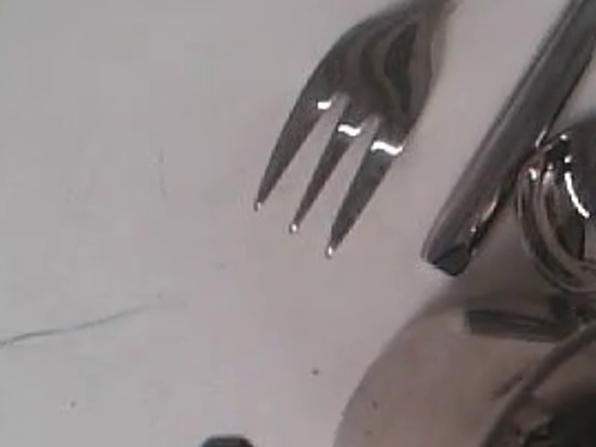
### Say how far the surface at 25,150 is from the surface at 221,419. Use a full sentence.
Taking depth into account, the surface at 25,150 and the surface at 221,419 are 6.2 centimeters apart.

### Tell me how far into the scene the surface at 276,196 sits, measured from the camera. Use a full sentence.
The camera sees the surface at 276,196 at a depth of 21.8 centimeters.

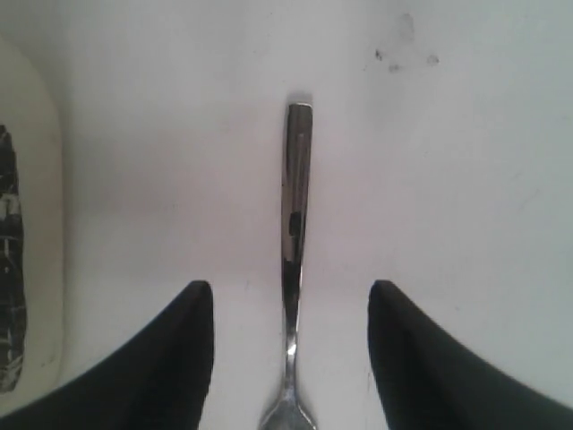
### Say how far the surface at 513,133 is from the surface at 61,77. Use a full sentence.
Taking depth into account, the surface at 513,133 and the surface at 61,77 are 17.3 centimeters apart.

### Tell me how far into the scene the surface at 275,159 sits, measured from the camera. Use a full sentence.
The camera sees the surface at 275,159 at a depth of 16.7 centimeters.

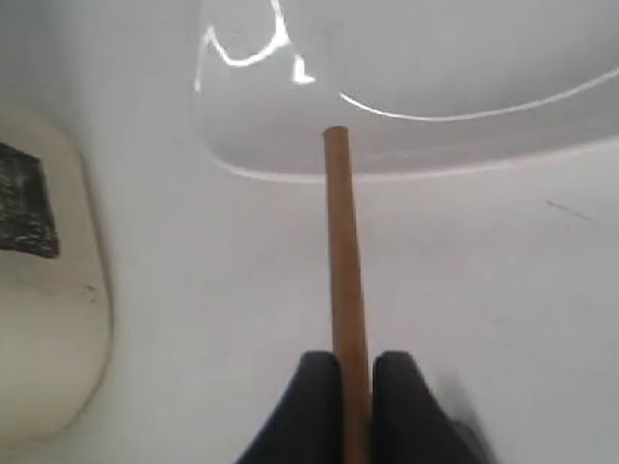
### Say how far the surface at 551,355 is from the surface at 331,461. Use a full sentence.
Taking depth into account, the surface at 551,355 and the surface at 331,461 are 14.0 centimeters apart.

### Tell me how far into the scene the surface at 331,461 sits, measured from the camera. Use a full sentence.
The camera sees the surface at 331,461 at a depth of 8.6 centimeters.

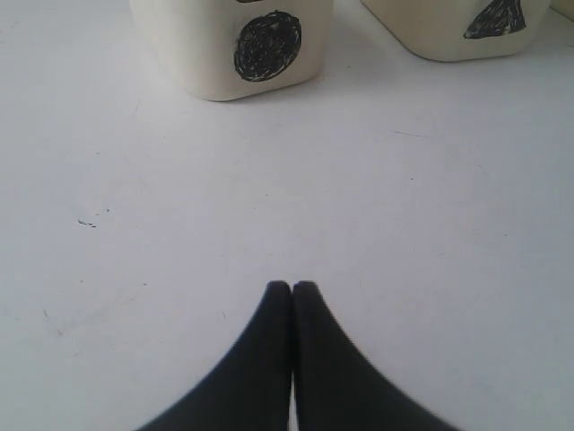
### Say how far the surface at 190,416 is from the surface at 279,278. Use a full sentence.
Taking depth into account, the surface at 190,416 and the surface at 279,278 are 21.6 centimeters apart.

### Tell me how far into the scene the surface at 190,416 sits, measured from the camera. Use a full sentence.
The camera sees the surface at 190,416 at a depth of 6.2 centimeters.

